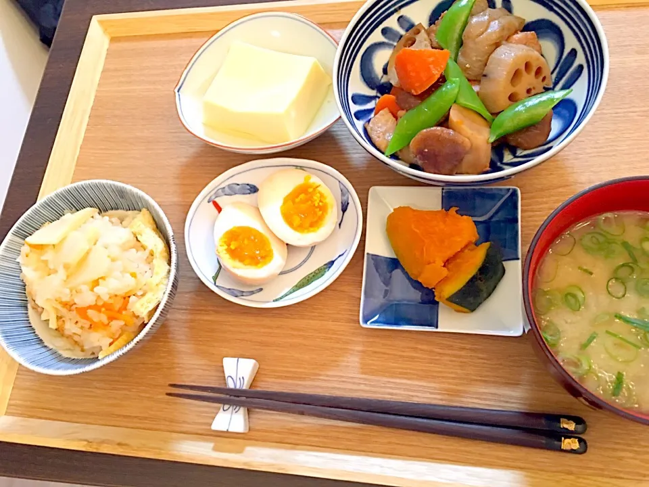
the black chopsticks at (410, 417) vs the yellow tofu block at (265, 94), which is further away yellow tofu block
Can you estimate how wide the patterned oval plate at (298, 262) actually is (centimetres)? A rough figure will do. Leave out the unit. 10
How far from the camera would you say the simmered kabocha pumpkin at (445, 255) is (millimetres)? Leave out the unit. 437
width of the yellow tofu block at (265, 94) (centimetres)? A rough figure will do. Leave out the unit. 8
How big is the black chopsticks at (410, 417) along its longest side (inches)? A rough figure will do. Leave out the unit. 8
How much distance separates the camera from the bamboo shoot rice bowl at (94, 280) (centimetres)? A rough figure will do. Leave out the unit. 45
